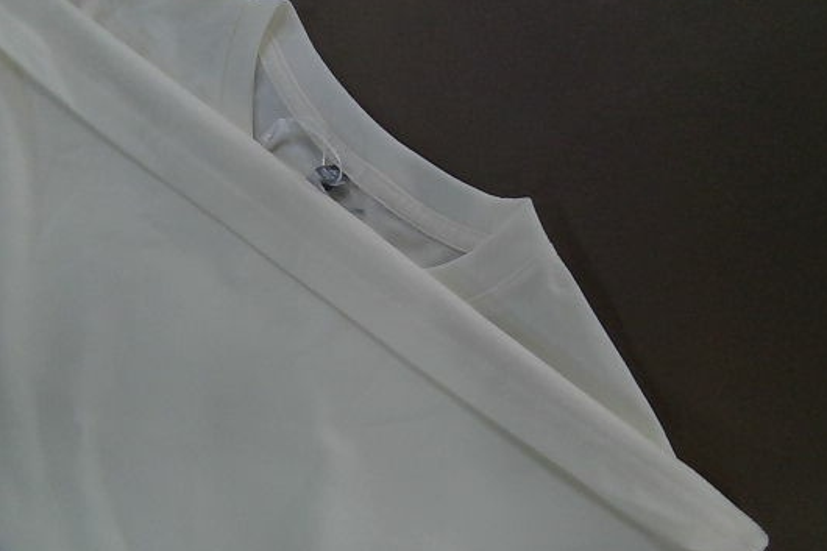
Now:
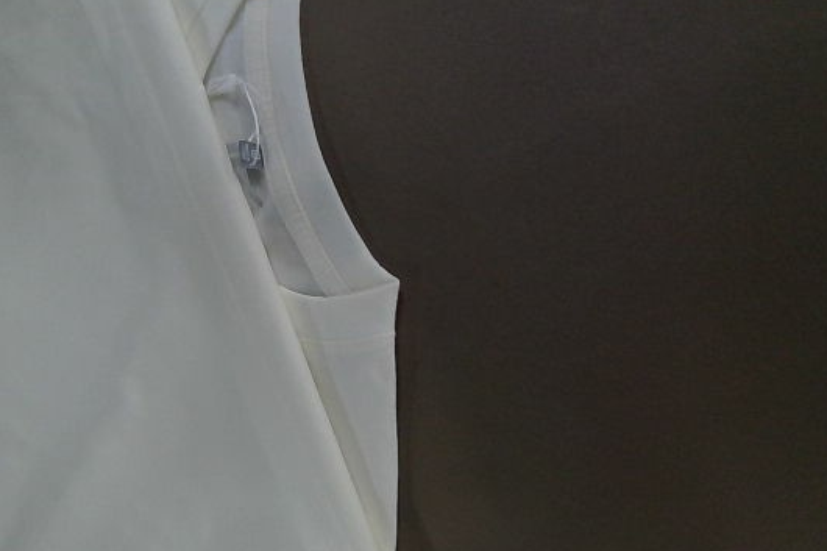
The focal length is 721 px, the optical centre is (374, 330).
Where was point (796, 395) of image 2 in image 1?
[807, 368]
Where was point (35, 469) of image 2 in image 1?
[82, 435]
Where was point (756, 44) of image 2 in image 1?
[774, 31]
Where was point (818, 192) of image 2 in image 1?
out of view
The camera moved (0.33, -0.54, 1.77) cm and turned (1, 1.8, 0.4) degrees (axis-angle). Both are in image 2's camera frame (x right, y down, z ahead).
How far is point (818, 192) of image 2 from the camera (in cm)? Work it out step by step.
In image 1: out of view, so can't triangulate
Depth by eye ≈ 27.0 cm
